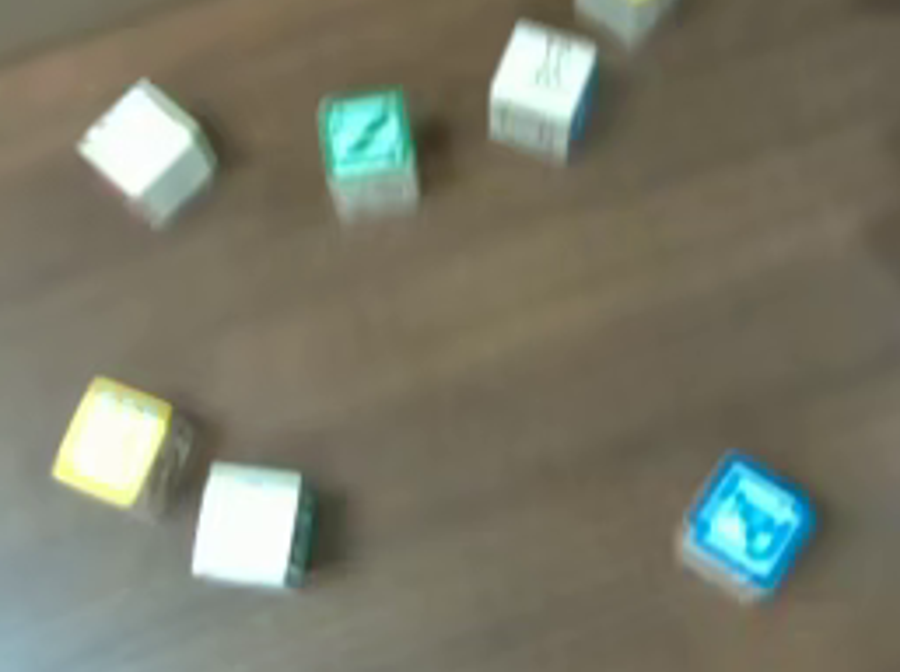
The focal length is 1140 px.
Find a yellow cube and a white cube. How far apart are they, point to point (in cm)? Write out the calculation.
Yellow cube: at (127, 439), depth ≈ 37.0 cm
White cube: at (145, 148), depth ≈ 39.5 cm
Gap across the image ≈ 10.1 cm
Depth gap = 39.5 - 37.0 = 2.5 cm
Distance = √(gap across the image² + depth gap²) = √(10.1² + 2.5²) = 10.4 cm
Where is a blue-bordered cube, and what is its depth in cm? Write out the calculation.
Position in the image: (751, 523)
Edge pixels: (715, 578), (779, 478)
Size in pixels = √((779 - 715)² + (578 - 478)²) = 119 px
Actual size ≈ 3.7 cm
Distance from the camera = focal length · actual size / size in pixels = 1140 · 3.7 / 119 = 35.4 cm
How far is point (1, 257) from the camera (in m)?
0.421
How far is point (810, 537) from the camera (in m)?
0.381
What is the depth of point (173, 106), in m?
0.398
